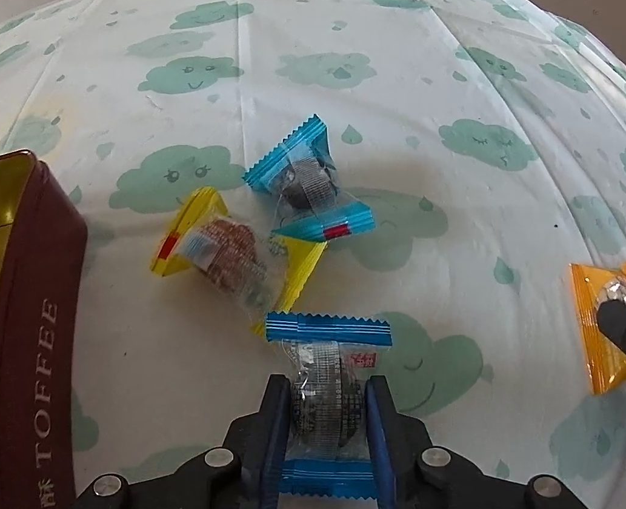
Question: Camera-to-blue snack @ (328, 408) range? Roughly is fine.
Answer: 4 inches.

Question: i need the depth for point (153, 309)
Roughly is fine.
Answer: Depth: 5 inches.

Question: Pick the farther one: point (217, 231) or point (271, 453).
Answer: Point (217, 231) is farther.

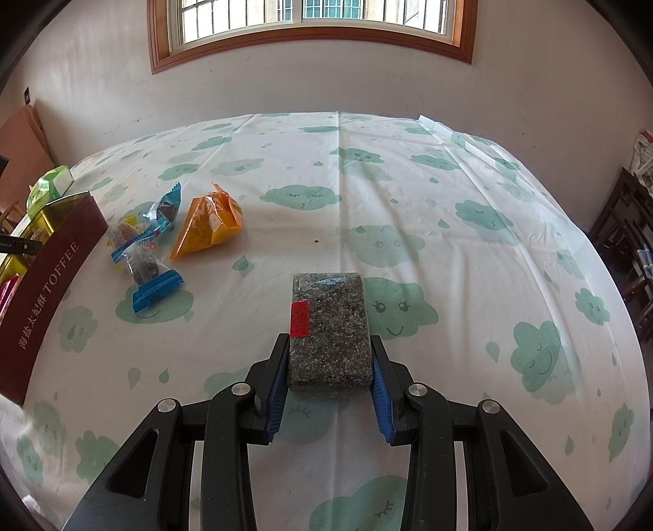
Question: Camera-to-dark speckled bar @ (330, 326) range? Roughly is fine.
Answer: 4 inches.

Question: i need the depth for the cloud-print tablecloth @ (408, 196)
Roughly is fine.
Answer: Depth: 9 inches.

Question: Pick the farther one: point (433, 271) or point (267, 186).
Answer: Point (267, 186) is farther.

